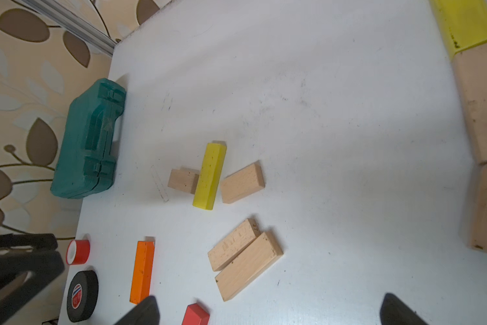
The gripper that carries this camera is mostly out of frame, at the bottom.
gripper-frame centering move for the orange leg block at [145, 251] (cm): left by 19; down by 16
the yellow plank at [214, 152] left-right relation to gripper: left
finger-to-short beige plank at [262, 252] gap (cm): 15
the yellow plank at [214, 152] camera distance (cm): 32
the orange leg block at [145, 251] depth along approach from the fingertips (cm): 21
